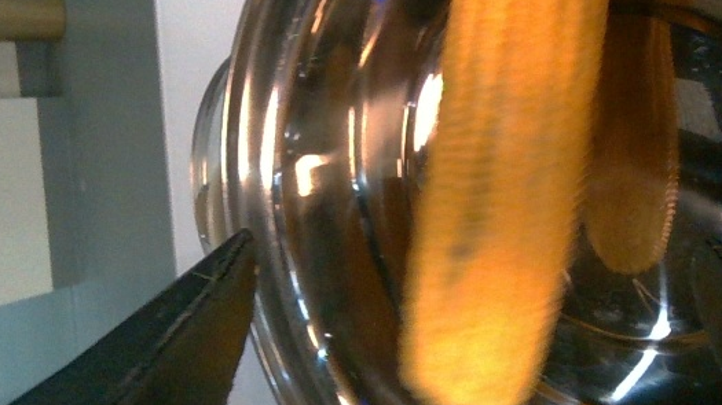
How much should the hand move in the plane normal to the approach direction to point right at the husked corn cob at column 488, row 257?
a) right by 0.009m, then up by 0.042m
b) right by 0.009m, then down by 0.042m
b

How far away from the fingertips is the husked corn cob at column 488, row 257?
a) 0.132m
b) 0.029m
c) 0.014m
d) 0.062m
d

